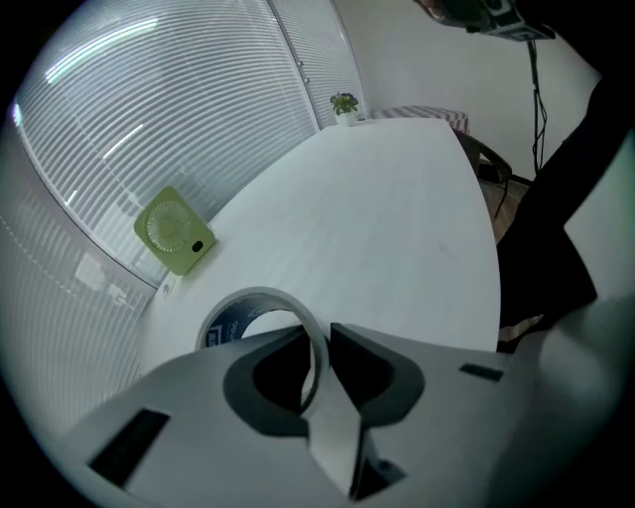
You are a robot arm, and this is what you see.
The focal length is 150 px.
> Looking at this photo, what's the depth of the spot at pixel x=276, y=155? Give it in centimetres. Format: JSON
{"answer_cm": 52.4}
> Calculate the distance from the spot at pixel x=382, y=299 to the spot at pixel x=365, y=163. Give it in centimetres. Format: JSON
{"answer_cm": 26.5}
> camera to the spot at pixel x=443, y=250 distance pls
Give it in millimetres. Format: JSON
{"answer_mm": 116}
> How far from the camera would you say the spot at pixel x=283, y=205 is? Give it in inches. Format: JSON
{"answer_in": 10.4}
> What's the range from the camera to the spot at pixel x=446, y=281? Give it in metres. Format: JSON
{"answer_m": 0.100}
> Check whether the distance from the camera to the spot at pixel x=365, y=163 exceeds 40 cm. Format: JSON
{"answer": false}
